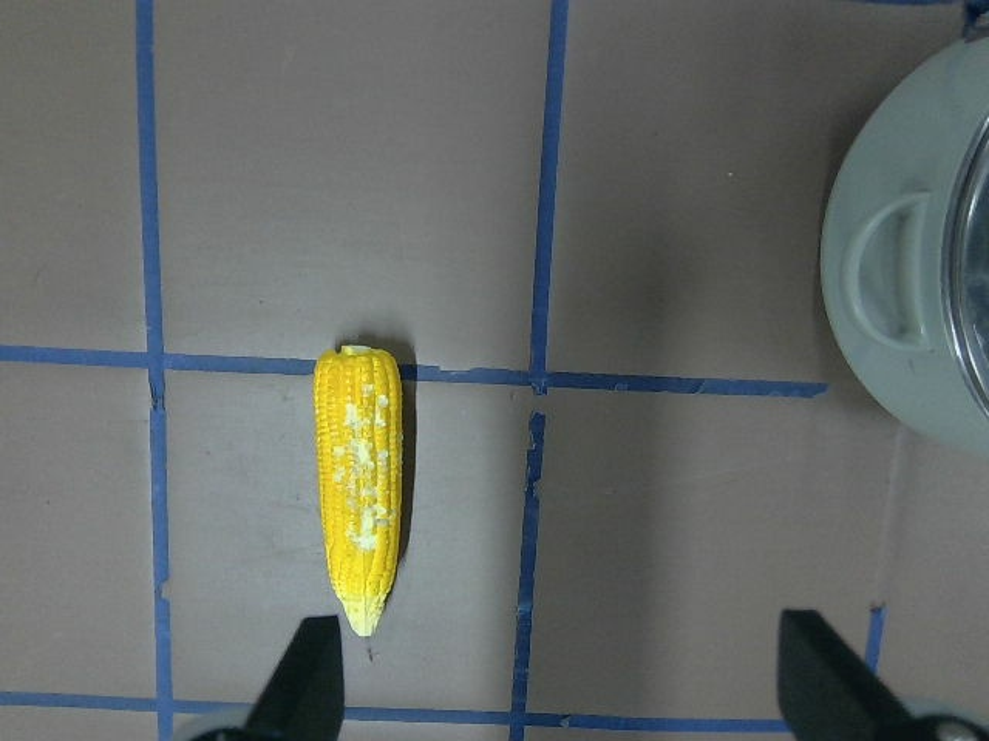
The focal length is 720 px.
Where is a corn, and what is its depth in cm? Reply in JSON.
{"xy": [356, 386], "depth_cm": 40.3}
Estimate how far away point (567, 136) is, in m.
0.427
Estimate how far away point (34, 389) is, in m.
0.446
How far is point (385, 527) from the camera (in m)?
0.423
